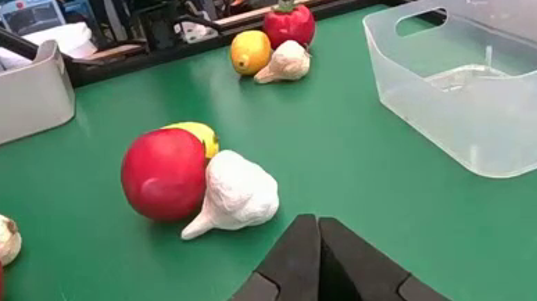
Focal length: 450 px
Prompt: On which side of the round red toy fruit @ <163, 162>, left or right as the camera sees it, should a brace go so it doesn't tip when the gripper pulls it sideways?
Response: right

Prompt: Seen from the camera, to align the gripper with the round red toy fruit @ <163, 162>, should I move the gripper left or right?
Response: left

